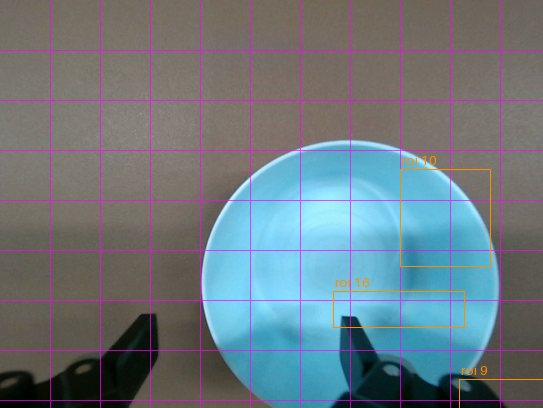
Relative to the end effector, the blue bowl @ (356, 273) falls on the right.
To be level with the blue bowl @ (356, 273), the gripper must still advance 1.4 cm.
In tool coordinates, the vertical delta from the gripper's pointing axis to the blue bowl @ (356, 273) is 2.2 cm up.
